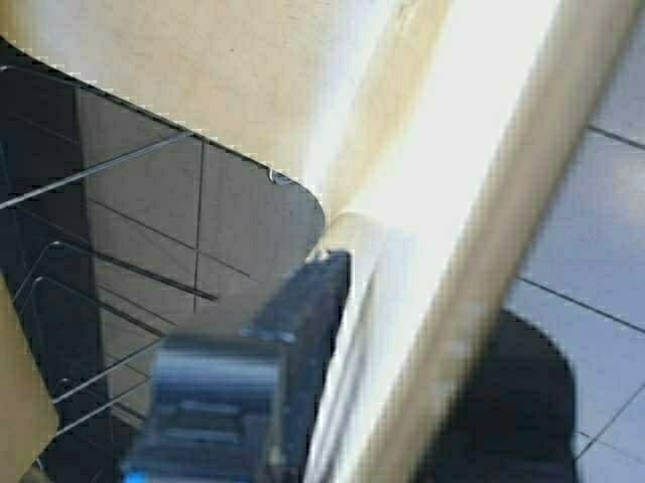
The spot at pixel (602, 389) closer than 50 cm to the lens? Format: JSON
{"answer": false}

Tell me how far into the scene the spot at pixel (59, 157) sits, measured from the camera. [cm] Format: JSON
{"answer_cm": 120.7}

quick check: the spot at pixel (88, 326) or the spot at pixel (611, 330) closer to cam? Format: JSON
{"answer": "spot at pixel (611, 330)"}

Tell me which of the spot at pixel (12, 139) and the spot at pixel (280, 198) sits nearer to the lens. Format: JSON
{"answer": "spot at pixel (280, 198)"}

How distant is the spot at pixel (88, 326) from the spot at pixel (59, 157), in cm? Format: JSON
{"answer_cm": 47.8}

